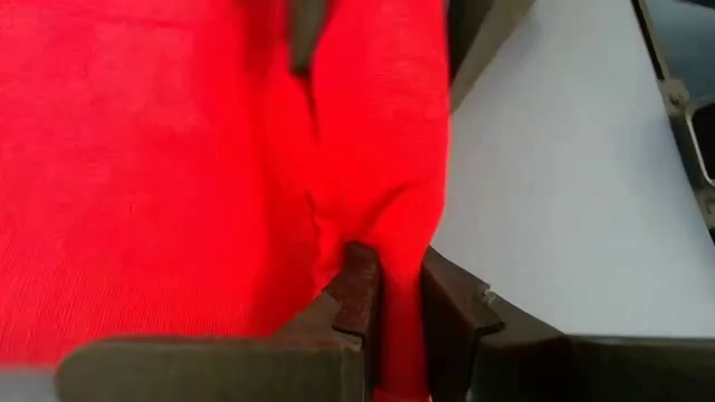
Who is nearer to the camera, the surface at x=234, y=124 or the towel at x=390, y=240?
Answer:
The towel at x=390, y=240
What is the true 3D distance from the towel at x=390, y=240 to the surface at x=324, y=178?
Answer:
About 3.4 cm
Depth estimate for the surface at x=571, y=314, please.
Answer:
About 13.7 cm
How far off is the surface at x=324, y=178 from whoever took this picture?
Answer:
About 11.6 cm
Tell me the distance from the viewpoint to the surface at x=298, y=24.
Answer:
About 11.9 cm
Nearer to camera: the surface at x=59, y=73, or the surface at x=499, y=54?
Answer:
The surface at x=59, y=73
